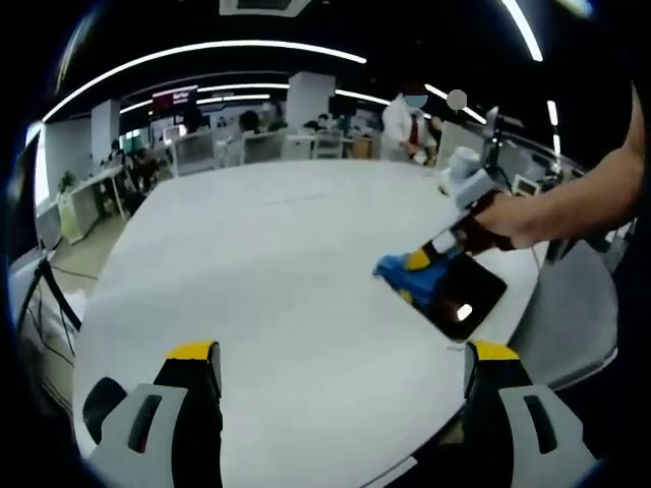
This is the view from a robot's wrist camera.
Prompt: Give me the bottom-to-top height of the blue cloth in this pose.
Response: Around 36 millimetres.

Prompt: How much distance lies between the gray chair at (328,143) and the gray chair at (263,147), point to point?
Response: Around 1663 millimetres.

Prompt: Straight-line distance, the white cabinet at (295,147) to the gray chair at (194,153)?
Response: Around 1637 millimetres.

